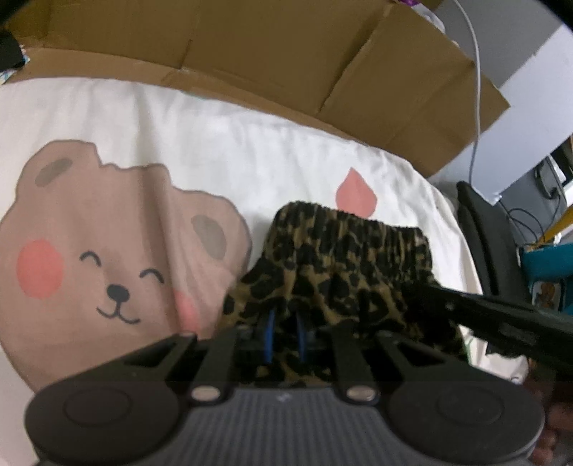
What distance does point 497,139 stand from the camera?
315 millimetres

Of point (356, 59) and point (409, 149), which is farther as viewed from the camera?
point (409, 149)

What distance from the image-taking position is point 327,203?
9.75 inches

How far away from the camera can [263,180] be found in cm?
22.5

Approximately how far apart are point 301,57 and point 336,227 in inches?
9.94

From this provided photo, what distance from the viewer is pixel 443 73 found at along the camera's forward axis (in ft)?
0.809

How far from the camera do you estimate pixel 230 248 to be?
17.9 cm

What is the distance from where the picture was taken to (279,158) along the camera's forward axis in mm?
247

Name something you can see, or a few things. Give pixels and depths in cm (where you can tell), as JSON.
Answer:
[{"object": "brown cardboard sheet", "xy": [287, 54], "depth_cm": 27.3}, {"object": "white cable", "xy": [478, 89]}]

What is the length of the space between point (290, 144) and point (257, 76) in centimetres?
14.0

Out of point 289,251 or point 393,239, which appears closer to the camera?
point 289,251

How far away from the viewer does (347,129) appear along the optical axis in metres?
0.359

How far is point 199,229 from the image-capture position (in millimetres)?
173

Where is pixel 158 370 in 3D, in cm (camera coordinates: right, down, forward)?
(-3.8, 3.5, 6.6)

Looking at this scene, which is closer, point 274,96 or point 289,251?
point 289,251

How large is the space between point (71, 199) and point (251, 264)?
0.466 ft

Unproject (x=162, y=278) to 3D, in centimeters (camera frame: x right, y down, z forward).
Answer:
(-7.5, 1.6, 15.0)

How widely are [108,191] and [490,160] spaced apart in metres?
0.559
